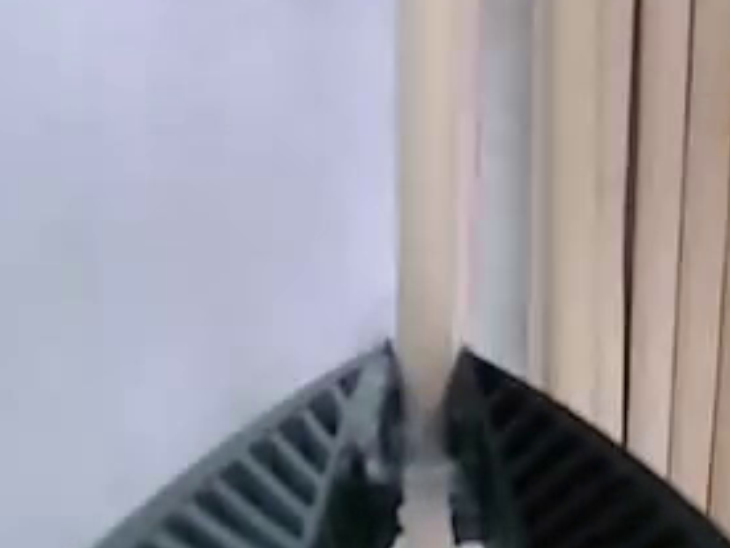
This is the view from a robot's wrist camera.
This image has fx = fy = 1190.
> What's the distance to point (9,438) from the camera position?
Roughly 17.4 centimetres from the viewpoint.
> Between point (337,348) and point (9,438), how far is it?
Estimated: 4.9 centimetres.
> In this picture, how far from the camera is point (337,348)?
Somewhere near 16.1 centimetres.
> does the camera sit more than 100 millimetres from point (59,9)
yes
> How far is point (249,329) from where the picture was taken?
About 16.2 centimetres from the camera.
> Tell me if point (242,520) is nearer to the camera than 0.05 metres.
no
